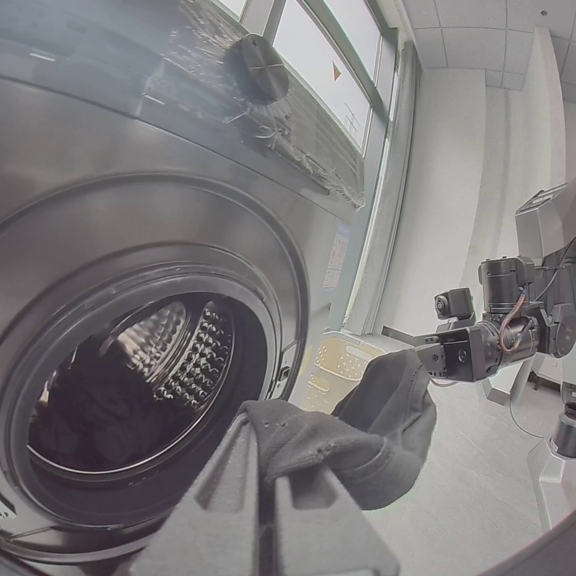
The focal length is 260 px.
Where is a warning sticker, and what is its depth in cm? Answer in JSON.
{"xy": [341, 243], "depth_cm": 40.3}
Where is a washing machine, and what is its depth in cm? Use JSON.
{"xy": [72, 205], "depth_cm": 12.4}
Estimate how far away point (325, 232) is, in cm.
34.9
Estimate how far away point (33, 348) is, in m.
0.123
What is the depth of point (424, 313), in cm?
206.0
